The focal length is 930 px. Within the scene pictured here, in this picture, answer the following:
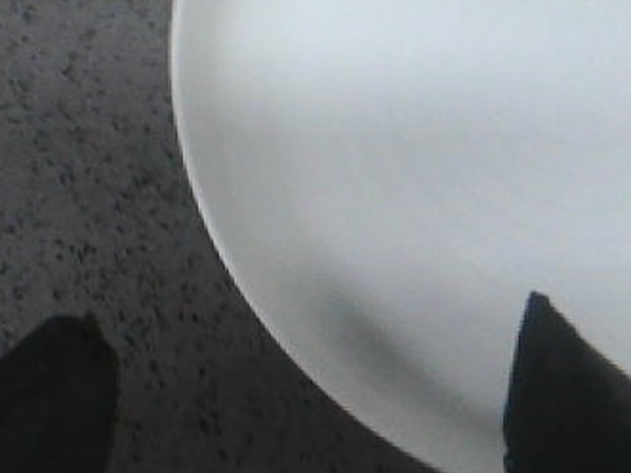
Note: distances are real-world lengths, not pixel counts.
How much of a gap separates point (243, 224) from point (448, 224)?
47 millimetres

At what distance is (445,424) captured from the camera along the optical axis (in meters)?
0.19

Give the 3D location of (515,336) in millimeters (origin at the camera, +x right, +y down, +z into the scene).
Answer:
(43, 22, 205)

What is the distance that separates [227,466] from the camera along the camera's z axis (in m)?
0.20

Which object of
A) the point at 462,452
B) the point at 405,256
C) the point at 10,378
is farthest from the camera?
the point at 405,256

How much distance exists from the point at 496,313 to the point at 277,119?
0.07 metres

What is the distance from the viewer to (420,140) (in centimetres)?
21.5

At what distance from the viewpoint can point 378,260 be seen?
8.20 inches

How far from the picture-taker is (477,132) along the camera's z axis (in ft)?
0.71

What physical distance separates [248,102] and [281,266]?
0.04m

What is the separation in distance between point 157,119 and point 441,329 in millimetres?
81

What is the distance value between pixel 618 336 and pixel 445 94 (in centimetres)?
6.6

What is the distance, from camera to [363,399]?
18.6 centimetres

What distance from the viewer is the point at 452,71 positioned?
0.22 m

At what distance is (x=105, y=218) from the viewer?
0.698ft

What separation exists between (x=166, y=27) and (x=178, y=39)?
0.03m

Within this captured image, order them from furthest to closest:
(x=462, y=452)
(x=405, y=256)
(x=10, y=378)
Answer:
(x=405, y=256) > (x=462, y=452) > (x=10, y=378)

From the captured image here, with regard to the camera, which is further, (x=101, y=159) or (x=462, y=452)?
(x=101, y=159)

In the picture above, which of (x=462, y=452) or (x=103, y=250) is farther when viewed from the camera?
(x=103, y=250)

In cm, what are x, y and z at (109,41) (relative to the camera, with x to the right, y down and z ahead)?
(-4.9, -4.7, 22.1)

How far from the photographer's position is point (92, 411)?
108 mm

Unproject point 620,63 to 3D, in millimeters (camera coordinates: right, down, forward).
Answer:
(72, -41, 219)
